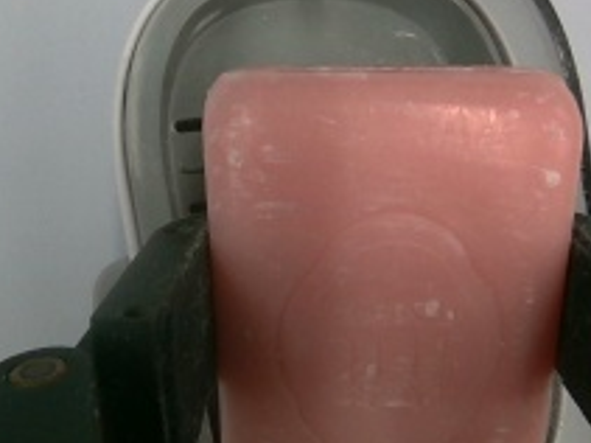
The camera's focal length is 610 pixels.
The depth gap between the surface at (245, 135) and the farther surface at (65, 225) is 0.09 metres.
The depth of the surface at (119, 377) is 0.07 metres.
Of the surface at (7, 127) and the surface at (390, 172), the shallower in depth is the surface at (390, 172).
The distance from the camera to the surface at (443, 152) is 0.07 metres.
From the viewpoint of this photo, the surface at (309, 287) is 0.08 metres away.
The distance separating the surface at (390, 172) and the surface at (65, 225) is roughly 0.11 metres.
